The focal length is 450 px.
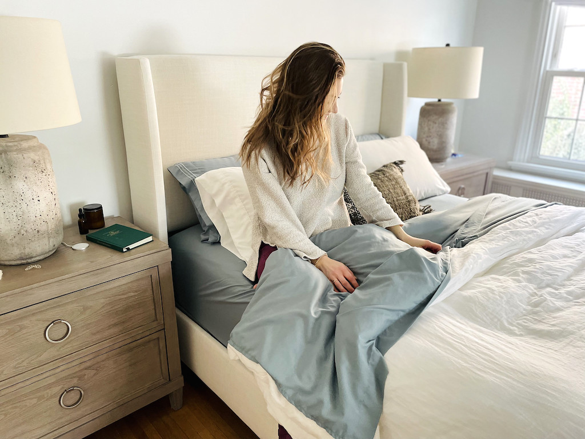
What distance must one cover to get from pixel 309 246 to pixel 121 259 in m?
0.58

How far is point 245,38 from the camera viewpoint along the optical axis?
2025 mm

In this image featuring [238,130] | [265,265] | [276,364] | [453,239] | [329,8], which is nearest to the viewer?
[276,364]

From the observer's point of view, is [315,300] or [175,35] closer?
[315,300]

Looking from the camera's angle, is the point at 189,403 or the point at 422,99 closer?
the point at 189,403

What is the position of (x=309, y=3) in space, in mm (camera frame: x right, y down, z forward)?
(84, -1073, 2246)

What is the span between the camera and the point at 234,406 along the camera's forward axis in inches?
59.7

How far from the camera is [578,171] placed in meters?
3.18

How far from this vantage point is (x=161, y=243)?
59.3 inches

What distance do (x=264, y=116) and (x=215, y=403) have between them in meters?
1.08

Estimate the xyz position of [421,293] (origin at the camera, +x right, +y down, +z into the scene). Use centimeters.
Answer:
(33, 19, 115)

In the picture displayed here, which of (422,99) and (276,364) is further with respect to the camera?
(422,99)

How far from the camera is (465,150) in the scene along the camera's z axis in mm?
3682

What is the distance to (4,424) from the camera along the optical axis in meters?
1.25

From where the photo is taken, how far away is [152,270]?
1.47 m

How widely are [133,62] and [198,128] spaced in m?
0.40

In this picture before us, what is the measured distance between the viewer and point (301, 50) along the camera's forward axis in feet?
4.50

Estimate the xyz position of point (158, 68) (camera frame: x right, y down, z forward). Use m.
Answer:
(-0.50, -0.56, 1.69)

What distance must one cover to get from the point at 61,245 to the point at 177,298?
0.46 metres

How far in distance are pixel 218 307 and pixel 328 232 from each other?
0.44 metres

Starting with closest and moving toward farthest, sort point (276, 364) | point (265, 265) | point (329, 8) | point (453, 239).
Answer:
1. point (276, 364)
2. point (265, 265)
3. point (453, 239)
4. point (329, 8)

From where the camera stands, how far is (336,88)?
1.40 m

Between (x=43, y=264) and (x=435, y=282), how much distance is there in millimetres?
1109
